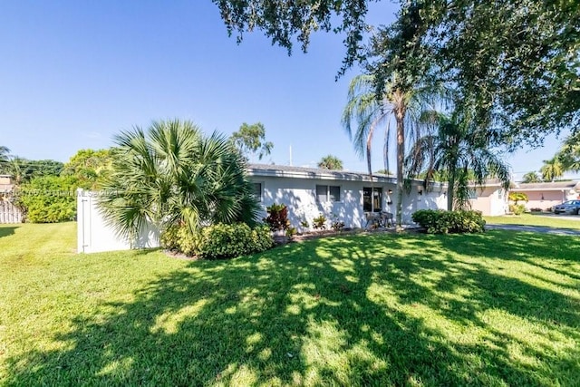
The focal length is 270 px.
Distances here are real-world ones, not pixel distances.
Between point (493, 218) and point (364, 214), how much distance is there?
1422cm

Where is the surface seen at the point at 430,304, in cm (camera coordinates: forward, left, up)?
(409, -209, -165)

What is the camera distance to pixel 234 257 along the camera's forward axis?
24.2 ft

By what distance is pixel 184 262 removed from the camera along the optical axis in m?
6.91

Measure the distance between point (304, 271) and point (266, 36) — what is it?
4665 mm

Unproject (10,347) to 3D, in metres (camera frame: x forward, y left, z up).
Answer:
(3.02, 3.08, -1.70)

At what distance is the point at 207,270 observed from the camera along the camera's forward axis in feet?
20.2

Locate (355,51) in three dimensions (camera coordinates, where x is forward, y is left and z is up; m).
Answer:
(5.05, -1.21, 2.62)

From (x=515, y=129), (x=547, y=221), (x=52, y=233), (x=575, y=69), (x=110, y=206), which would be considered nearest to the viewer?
(x=575, y=69)

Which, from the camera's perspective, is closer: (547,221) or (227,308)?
(227,308)

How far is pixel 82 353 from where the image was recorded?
289 cm

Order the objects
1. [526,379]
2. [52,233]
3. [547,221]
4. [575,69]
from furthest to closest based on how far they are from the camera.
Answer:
[547,221]
[52,233]
[575,69]
[526,379]

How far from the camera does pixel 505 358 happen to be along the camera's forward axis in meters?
2.73

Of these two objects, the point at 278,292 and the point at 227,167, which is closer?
the point at 278,292

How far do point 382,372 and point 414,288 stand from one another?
2.59 m

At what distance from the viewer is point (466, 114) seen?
6727 millimetres

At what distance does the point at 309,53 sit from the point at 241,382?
214 inches

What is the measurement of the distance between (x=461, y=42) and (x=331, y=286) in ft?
16.4

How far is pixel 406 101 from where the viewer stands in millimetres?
11344

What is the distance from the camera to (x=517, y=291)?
4.67 metres

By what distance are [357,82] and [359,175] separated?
175 inches

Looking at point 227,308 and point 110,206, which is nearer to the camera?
point 227,308

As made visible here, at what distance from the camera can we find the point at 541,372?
2.53 m
